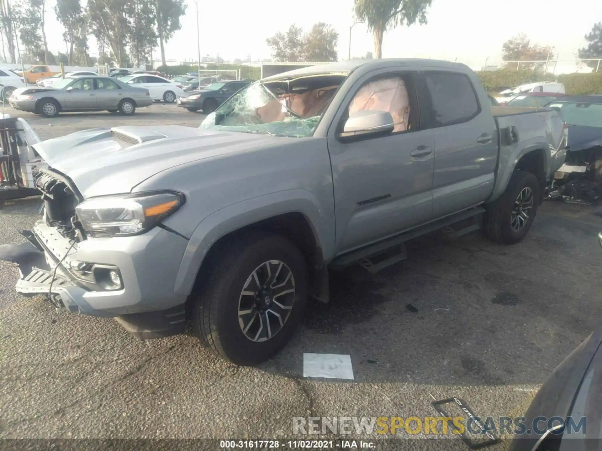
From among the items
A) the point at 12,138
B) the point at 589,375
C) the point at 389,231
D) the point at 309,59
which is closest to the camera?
the point at 589,375

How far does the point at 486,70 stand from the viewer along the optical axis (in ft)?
108

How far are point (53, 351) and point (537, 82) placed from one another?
29.1 metres

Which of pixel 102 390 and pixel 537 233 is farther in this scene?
pixel 537 233

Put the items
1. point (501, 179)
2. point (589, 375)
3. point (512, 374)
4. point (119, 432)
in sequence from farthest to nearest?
point (501, 179) > point (512, 374) > point (119, 432) > point (589, 375)

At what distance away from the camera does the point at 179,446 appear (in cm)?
225

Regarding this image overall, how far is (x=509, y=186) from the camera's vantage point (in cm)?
479

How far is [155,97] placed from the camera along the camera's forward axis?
25.1 metres

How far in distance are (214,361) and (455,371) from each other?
154 centimetres

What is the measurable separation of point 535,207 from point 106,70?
43806 mm

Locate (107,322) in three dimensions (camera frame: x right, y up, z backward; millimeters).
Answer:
(-1412, -706, -3316)

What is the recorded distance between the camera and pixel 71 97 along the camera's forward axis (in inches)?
665

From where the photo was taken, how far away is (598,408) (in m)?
1.55

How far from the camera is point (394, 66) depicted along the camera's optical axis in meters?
3.61

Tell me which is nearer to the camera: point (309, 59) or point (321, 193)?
point (321, 193)

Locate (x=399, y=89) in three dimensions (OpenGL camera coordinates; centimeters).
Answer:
(79, 110, -366)

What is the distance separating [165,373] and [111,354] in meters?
0.43

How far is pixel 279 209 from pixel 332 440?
4.21ft

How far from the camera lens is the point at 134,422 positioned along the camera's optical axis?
239 cm

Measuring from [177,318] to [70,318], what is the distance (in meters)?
1.36

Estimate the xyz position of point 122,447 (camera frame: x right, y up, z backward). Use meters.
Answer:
(-0.88, -1.09, -2.23)

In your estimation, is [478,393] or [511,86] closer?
[478,393]

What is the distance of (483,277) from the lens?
4320 millimetres
